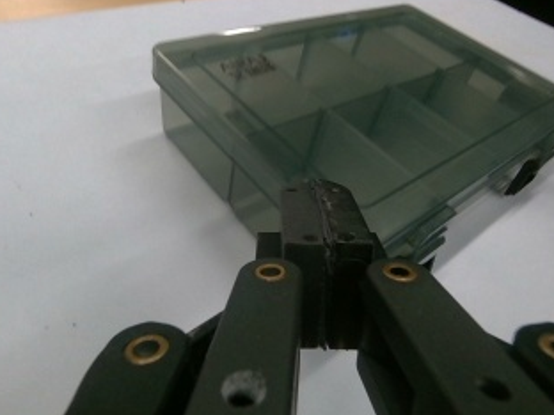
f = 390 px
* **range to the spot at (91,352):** 12.7cm
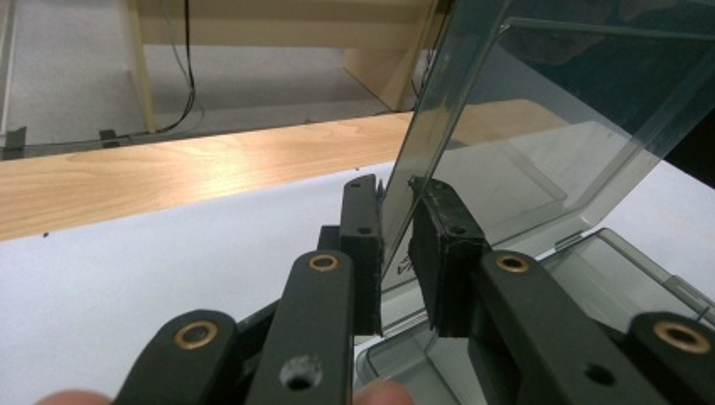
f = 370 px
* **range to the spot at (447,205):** 9.4cm
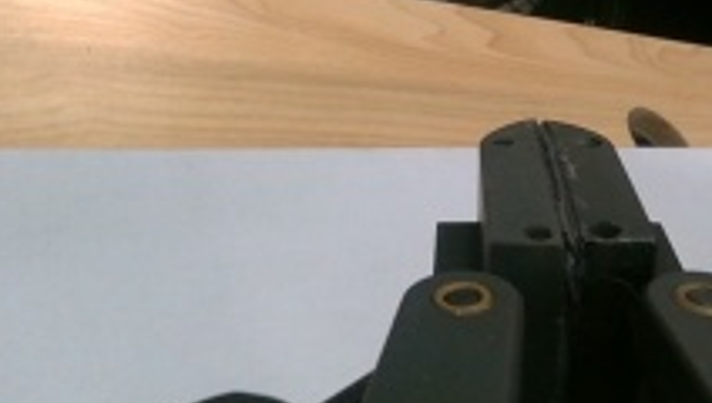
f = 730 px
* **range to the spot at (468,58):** 33.9cm
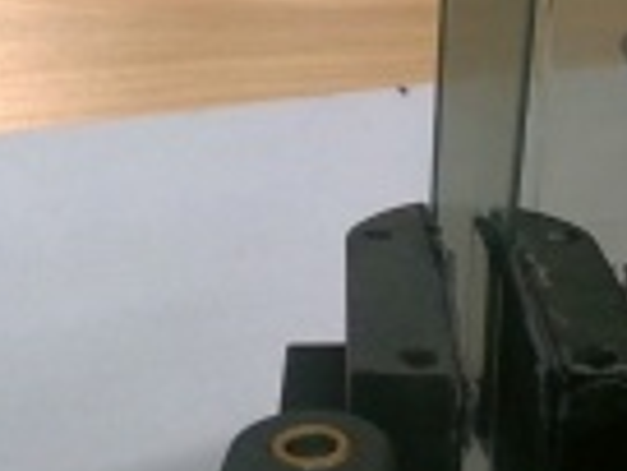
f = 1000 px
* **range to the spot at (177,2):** 30.2cm
